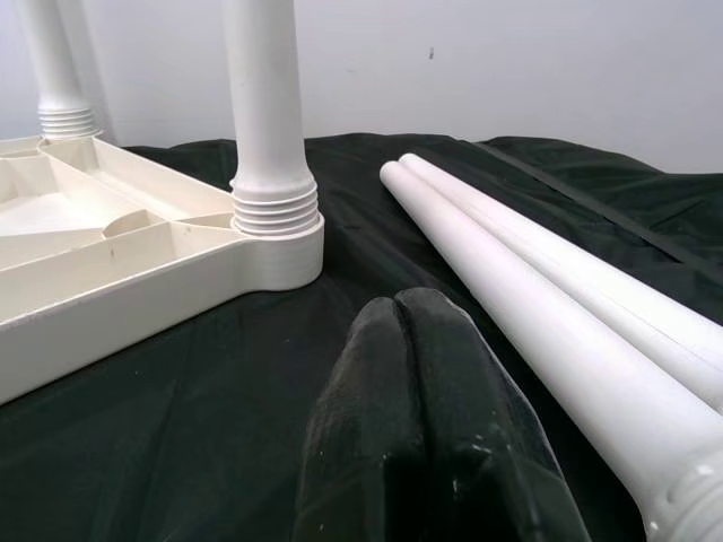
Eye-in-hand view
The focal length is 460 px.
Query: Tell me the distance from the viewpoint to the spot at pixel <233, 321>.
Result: 237mm
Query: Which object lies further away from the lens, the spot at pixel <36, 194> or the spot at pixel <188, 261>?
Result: The spot at pixel <36, 194>
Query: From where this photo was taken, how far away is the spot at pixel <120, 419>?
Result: 179mm
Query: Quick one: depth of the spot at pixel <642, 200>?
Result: 386mm
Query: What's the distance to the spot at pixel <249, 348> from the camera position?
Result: 218mm
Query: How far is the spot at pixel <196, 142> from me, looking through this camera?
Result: 528mm
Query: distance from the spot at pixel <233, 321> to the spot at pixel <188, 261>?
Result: 39mm
